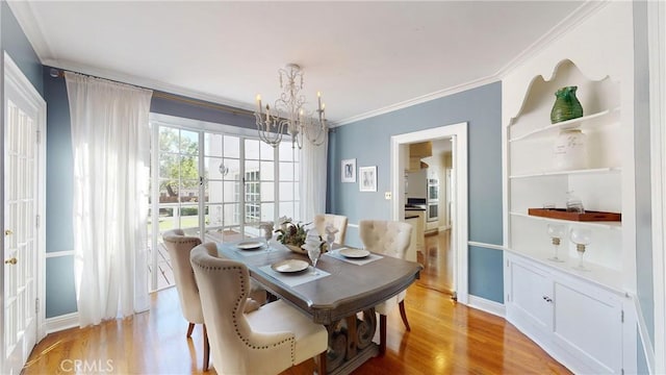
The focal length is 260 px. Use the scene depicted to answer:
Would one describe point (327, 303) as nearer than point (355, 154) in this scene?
Yes

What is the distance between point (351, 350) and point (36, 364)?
2.36 meters

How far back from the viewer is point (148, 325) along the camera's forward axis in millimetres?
2445

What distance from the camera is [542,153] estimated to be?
2.41 m

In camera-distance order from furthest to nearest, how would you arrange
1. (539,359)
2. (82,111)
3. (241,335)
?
(82,111), (539,359), (241,335)

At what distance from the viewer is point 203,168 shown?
344cm

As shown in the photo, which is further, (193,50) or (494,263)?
(494,263)

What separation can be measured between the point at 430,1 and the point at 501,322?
2834 millimetres

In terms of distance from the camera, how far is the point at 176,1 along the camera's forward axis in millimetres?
1598

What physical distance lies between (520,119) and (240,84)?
2.96 m

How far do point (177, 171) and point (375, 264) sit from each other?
2.77 m

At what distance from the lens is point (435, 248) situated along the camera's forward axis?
5453mm

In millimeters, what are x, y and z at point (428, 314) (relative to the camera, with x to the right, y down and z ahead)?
(993, 1319, 2670)

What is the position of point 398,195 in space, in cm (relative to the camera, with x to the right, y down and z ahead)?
(93, 11, 364)

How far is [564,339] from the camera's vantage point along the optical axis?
6.24 ft

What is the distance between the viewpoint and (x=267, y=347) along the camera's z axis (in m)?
1.32

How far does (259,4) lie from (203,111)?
213 cm

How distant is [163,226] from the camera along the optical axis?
319cm

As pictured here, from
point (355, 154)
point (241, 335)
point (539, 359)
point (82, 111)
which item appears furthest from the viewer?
point (355, 154)

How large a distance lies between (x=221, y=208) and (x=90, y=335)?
1.78 m

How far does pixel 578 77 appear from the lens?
2.13m

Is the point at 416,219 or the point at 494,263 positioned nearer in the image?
the point at 494,263

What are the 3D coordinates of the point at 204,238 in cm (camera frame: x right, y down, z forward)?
(-174, 68, 346)
